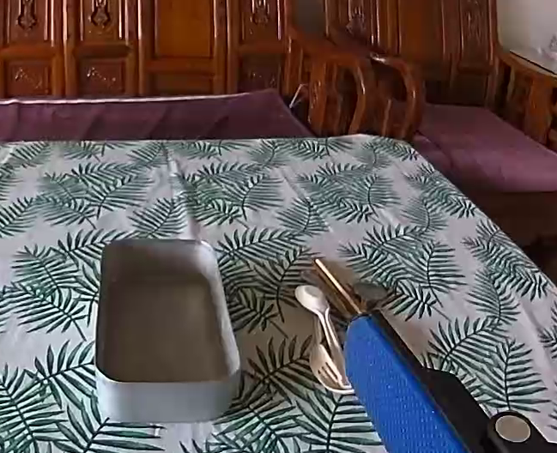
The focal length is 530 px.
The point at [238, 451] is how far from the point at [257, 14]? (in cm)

137.0

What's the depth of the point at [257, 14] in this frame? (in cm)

150.9

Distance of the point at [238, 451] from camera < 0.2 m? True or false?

false

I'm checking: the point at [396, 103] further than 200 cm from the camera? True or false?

false

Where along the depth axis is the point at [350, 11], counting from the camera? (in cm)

158.9

